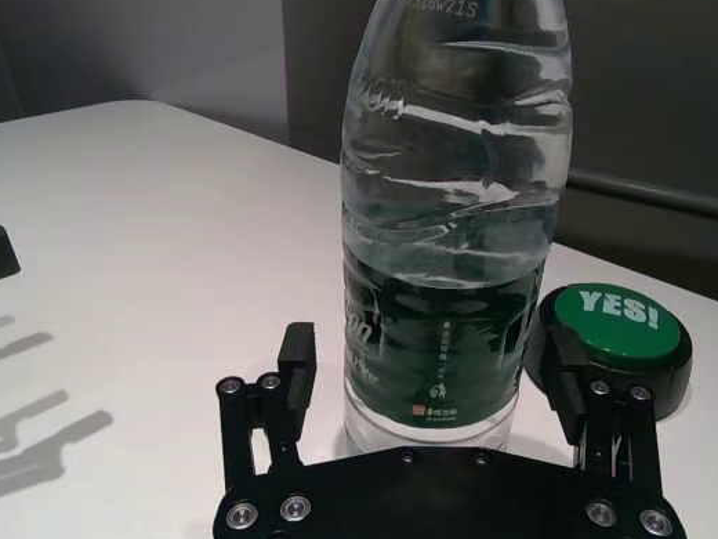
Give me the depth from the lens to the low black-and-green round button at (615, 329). About 26.4 centimeters.
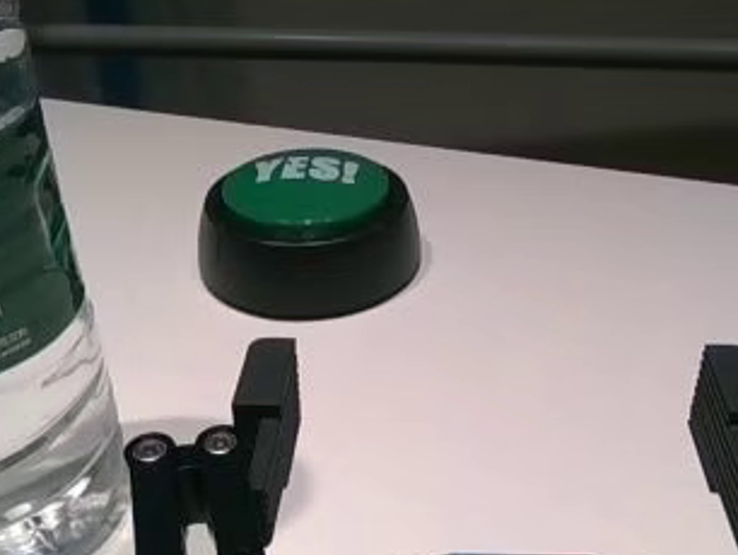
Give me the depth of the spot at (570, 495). About 27.1 centimeters.
